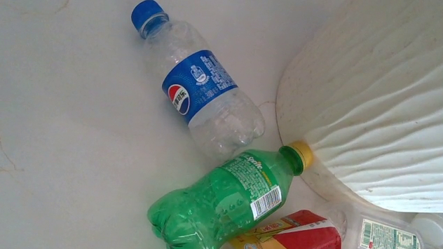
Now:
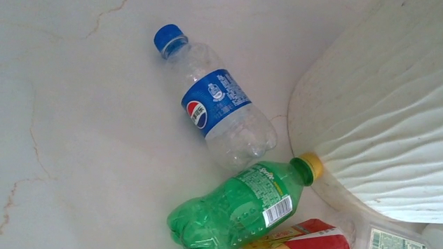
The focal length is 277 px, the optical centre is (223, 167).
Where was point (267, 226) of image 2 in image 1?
[255, 218]
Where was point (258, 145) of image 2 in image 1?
[245, 132]
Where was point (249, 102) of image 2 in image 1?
[235, 86]
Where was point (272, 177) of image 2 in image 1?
[260, 167]
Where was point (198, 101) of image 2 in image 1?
[179, 84]
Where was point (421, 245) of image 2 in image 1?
[412, 234]
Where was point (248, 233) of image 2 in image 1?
[235, 227]
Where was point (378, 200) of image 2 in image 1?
[370, 190]
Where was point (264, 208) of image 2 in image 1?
[252, 200]
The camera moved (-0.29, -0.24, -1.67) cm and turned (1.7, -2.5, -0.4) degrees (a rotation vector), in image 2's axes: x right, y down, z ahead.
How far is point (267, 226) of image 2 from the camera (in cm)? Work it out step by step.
In image 1: (255, 218)
Lens distortion: small
Corrected for the turn = (255, 218) rotated by (-1.7, 2.5, 0.4) degrees = (267, 227)
Parallax in y = 227 - 226 = 1 px, too small to triangulate
Depth ~ 23.4 cm
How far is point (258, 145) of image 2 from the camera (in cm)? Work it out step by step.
In image 1: (245, 132)
Lens distortion: small
Corrected for the turn = (245, 132) rotated by (-1.7, 2.5, 0.4) degrees = (257, 140)
Parallax in y = 140 - 145 = -5 px, too small to triangulate
Depth ~ 24.5 cm
